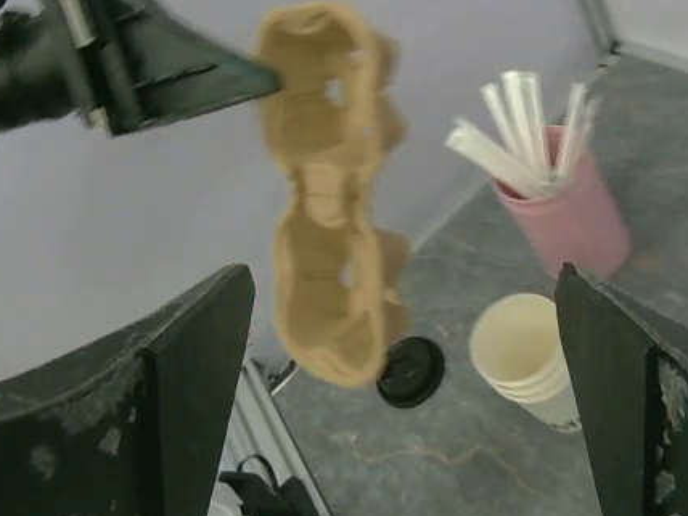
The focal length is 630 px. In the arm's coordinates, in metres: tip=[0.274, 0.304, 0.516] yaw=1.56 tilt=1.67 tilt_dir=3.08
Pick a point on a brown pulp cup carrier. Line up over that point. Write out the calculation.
Brown pulp cup carrier: at (341, 312)
Going straight down, the gripper lands: below the image
Offset right in the image ≈ -0.136 m
Offset up in the image ≈ 0.147 m
Image right, in the arm's axes = (cos(yaw), sin(yaw)) = (cos(1.56), sin(1.56)) = (0.011, 1.000)
Image up, in the arm's axes = (-sin(yaw), cos(yaw)) = (-1.000, 0.011)
Move = offset right * image right + offset up * image up = -0.136 * (0.011, 1.000) + 0.147 * (-1.000, 0.011) = (-0.148, -0.134) m
Target = tip + move = (0.274, 0.304) + (-0.148, -0.134) = (0.126, 0.170) m
Distance to move = sqrt((-0.148)^2 + (-0.134)^2) = 0.200 m
Lined up before moving (within 0.02 m)? 0.200 >= 0.02, so no
